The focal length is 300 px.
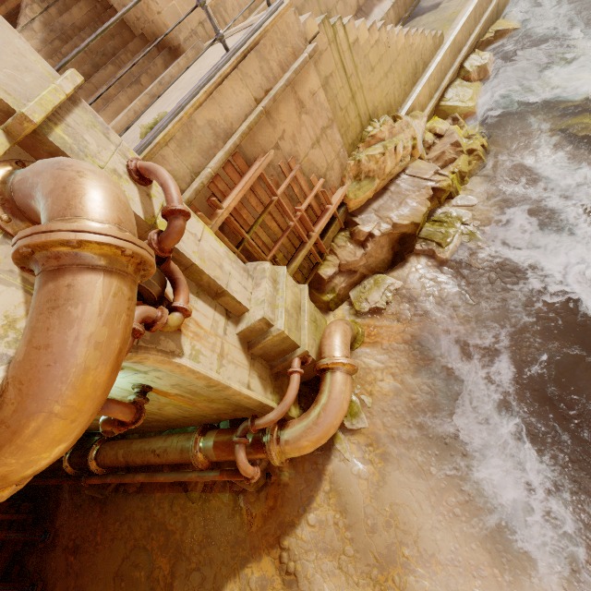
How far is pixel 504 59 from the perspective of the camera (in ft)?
33.0

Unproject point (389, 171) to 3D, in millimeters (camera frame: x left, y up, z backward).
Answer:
(-2141, 2837, -6750)

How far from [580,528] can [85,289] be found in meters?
6.15

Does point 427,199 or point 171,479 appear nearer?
point 171,479

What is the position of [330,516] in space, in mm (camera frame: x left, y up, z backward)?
(-550, -3514, -4695)

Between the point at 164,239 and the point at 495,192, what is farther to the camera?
the point at 495,192

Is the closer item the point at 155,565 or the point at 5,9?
the point at 155,565

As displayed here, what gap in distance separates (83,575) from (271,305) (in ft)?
23.5

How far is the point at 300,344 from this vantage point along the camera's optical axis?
15.7ft

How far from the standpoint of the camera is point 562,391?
15.8 ft

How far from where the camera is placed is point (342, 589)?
4.24 meters

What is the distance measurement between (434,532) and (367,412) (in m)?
1.82

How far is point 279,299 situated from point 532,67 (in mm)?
12163

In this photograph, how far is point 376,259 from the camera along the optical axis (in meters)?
6.54

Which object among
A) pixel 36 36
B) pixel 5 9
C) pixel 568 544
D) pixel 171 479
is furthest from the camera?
pixel 5 9

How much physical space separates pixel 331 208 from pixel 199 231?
332 cm

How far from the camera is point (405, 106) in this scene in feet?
24.7

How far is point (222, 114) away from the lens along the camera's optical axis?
4.20m

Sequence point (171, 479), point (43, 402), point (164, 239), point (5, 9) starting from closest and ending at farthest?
point (43, 402)
point (164, 239)
point (171, 479)
point (5, 9)

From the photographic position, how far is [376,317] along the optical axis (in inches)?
244

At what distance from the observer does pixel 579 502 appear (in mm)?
4004

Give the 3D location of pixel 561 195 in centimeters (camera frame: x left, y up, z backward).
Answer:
(-568, 214, -630)

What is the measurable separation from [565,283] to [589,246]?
936mm
